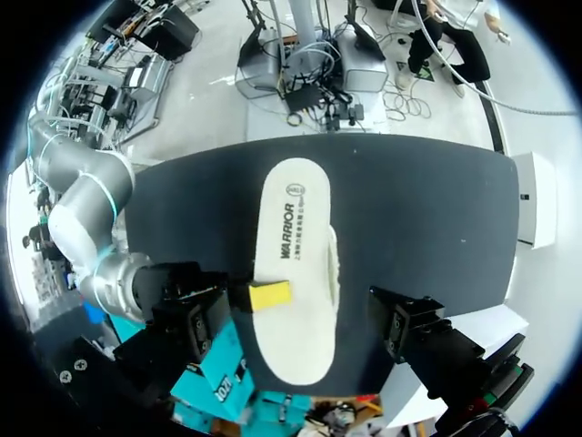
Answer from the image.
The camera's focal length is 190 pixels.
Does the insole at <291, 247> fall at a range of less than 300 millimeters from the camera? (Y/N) Y
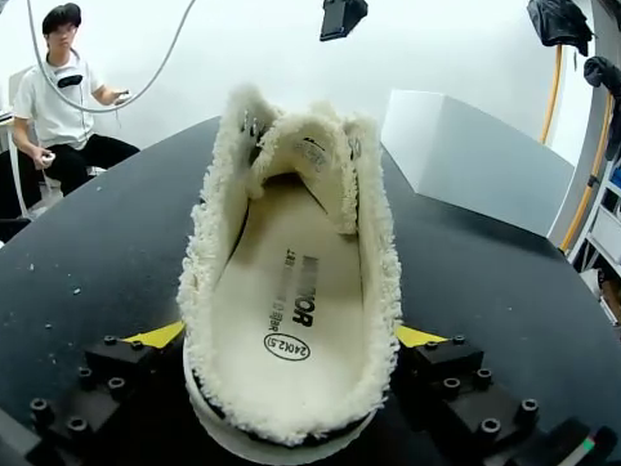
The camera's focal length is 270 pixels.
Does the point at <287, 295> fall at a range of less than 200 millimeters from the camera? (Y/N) Y
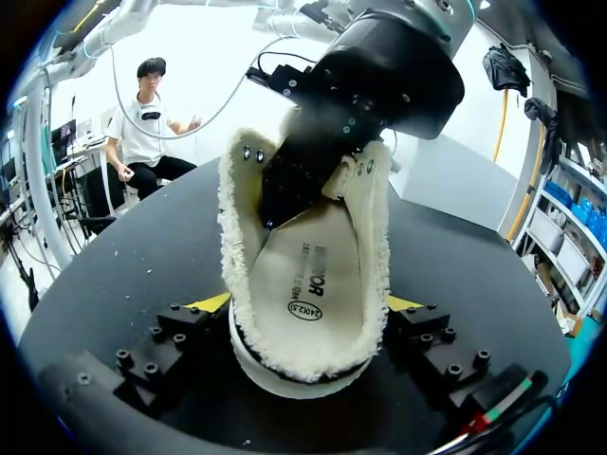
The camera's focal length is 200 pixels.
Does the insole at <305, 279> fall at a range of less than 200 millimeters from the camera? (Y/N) Y
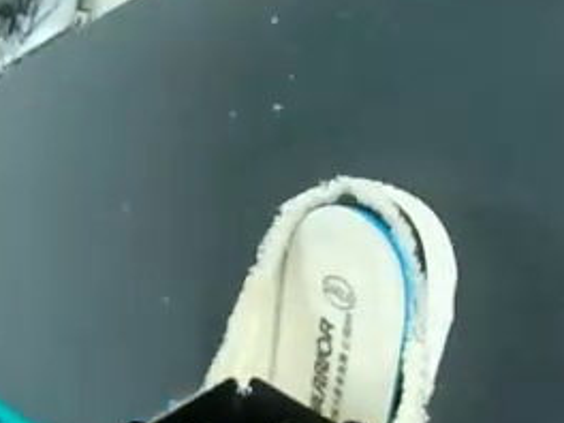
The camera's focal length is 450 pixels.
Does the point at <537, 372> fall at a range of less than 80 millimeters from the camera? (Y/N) N
